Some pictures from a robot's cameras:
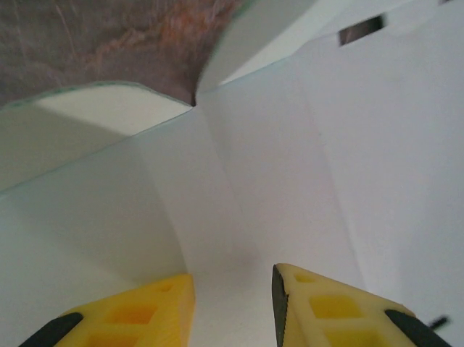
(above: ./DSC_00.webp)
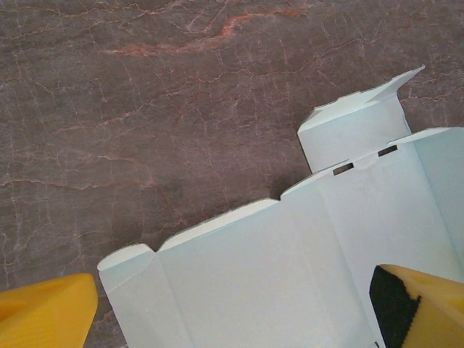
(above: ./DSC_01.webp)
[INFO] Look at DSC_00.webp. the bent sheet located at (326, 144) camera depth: 0.109 m
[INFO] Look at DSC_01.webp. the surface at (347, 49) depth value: 0.258 m
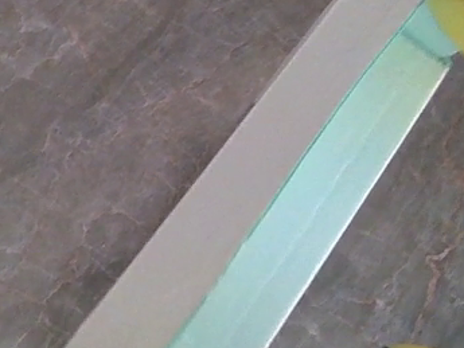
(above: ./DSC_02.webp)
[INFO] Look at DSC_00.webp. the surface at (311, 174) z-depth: 0.108 m
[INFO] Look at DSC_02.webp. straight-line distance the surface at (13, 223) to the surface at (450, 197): 0.213 m
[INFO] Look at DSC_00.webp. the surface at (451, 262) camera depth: 0.145 m
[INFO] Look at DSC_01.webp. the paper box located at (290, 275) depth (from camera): 0.228 m
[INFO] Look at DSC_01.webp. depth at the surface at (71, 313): 0.081 m
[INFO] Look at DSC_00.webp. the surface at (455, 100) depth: 0.128 m
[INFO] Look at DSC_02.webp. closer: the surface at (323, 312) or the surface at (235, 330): the surface at (235, 330)
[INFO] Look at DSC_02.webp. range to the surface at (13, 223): 0.229 m
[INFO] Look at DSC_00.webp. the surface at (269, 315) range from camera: 0.111 m
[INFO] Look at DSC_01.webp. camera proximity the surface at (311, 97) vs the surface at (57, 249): the surface at (57, 249)
